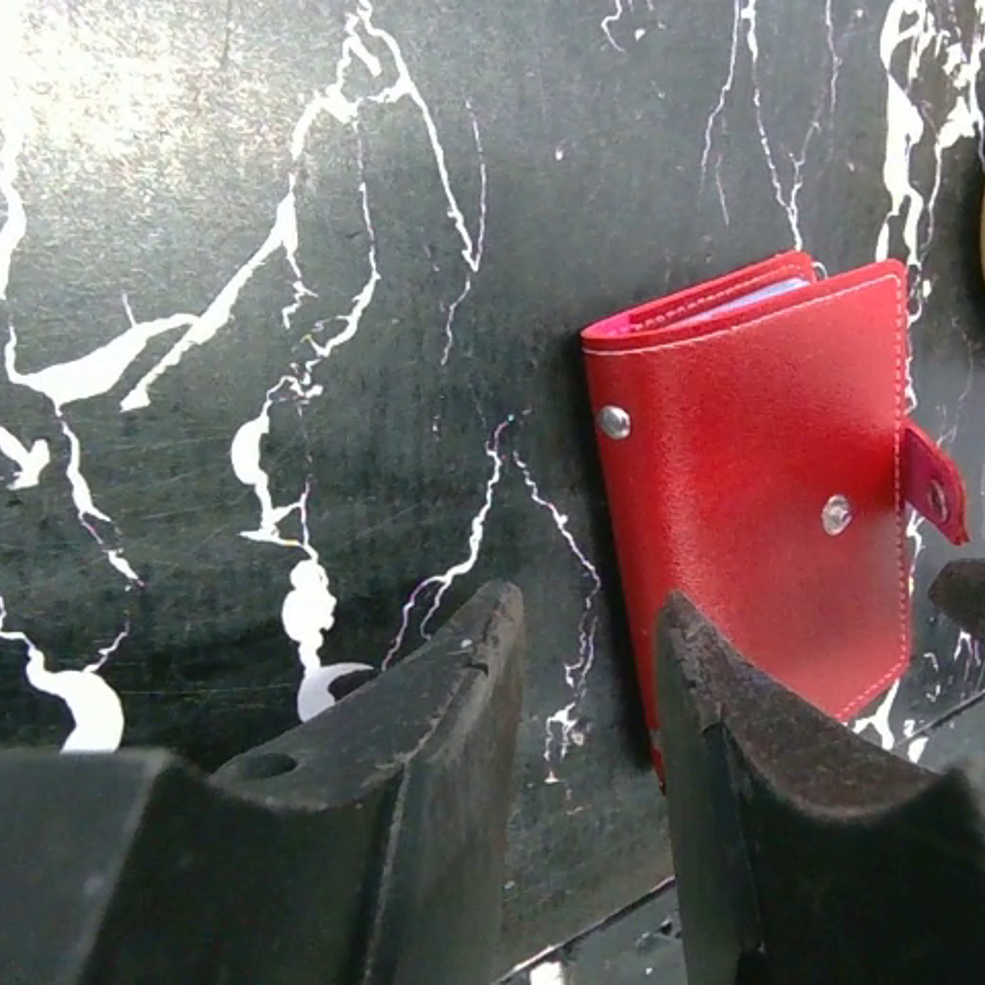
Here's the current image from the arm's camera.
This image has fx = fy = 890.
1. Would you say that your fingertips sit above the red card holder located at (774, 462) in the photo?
No
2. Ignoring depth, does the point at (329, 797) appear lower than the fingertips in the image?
Yes
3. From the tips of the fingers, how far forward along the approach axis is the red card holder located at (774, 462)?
About 3.7 cm
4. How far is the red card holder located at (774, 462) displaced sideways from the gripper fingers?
3.7 cm right
